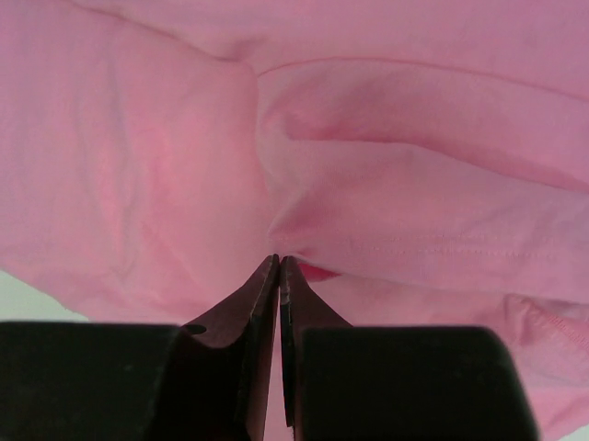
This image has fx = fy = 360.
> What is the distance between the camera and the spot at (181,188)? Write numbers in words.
two hundred one millimetres
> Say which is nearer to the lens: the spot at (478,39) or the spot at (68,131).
the spot at (478,39)
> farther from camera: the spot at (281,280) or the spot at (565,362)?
the spot at (565,362)
